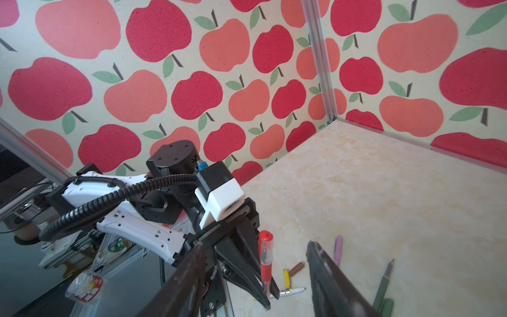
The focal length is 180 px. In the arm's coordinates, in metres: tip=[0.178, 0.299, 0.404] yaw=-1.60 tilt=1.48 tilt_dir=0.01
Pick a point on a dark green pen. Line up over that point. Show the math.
Dark green pen: at (379, 297)
Going straight down, the gripper lands: below the picture
Error right in the picture ≈ 0.100 m
Error up in the picture ≈ 0.092 m
Picture right, in the arm's axes = (cos(yaw), sin(yaw)) = (cos(-1.60), sin(-1.60)) = (-0.029, -1.000)
Picture up, in the arm's axes = (-sin(yaw), cos(yaw)) = (1.000, -0.029)
Move = error right * picture right + error up * picture up = 0.100 * (-0.029, -1.000) + 0.092 * (1.000, -0.029) = (0.089, -0.103) m
Target = tip + move = (0.178, 0.299) + (0.089, -0.103) = (0.267, 0.196) m
Length of the move = sqrt(0.089^2 + (-0.103)^2) = 0.136 m
Lined up already (within 0.02 m)? 0.136 >= 0.02, so no
